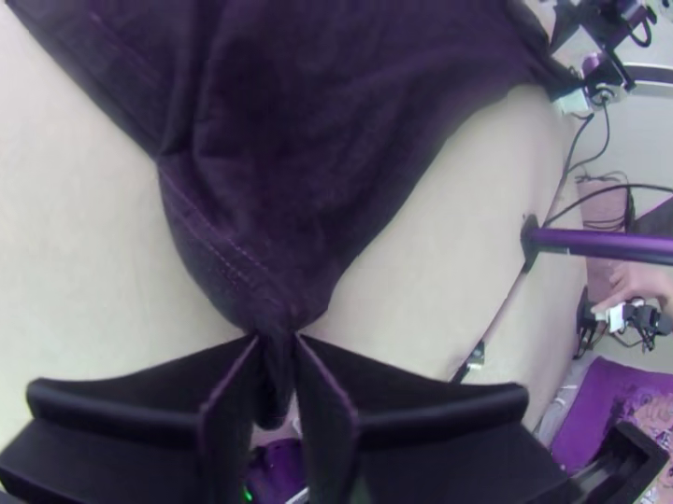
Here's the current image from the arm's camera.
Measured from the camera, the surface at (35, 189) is 109 millimeters away.
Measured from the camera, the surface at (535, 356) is 388 millimeters away.
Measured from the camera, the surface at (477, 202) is 276 millimeters away.
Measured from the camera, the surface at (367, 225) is 211 millimeters away.
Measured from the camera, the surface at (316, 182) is 197 millimeters away.
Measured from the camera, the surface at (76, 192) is 122 millimeters away.
